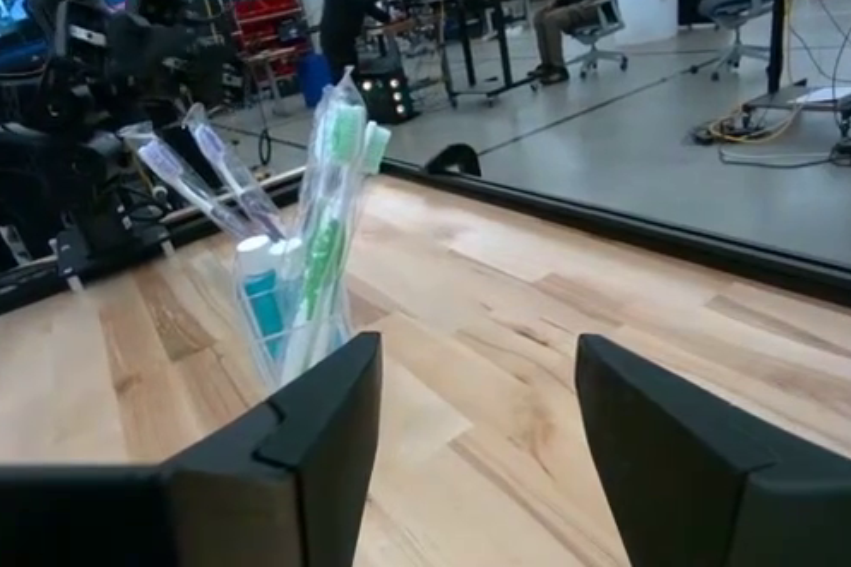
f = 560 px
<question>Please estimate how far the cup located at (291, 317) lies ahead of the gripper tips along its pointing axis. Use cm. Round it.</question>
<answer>Depth-wise, along the approach, the cup located at (291, 317) lies in front of the fingers by 21 cm.</answer>
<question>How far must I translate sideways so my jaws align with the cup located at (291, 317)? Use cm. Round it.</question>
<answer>The TCP must translate sideways to align with the cup located at (291, 317), by 9 cm left.</answer>
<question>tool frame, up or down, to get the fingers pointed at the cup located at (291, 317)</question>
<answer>For pointing at the cup located at (291, 317), the required vertical shift in gripper coordinates is down.</answer>
